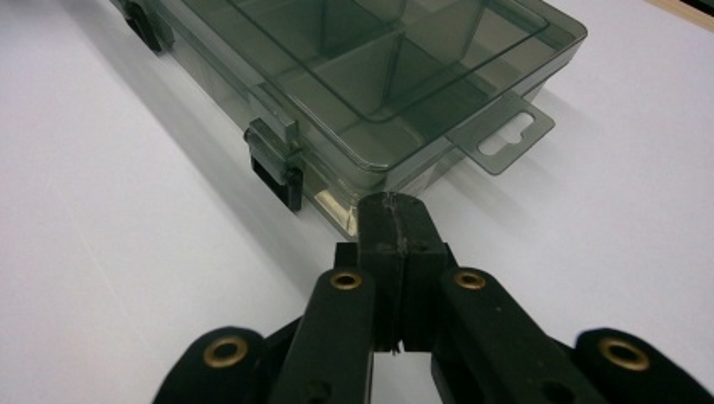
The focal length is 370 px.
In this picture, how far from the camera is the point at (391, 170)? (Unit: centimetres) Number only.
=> 9.0
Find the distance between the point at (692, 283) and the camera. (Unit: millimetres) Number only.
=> 149
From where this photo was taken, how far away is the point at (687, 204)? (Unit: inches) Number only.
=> 6.7
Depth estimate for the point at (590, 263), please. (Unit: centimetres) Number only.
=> 14.9
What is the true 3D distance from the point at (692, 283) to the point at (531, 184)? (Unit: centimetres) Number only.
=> 7.3
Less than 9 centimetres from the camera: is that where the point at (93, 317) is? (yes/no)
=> no
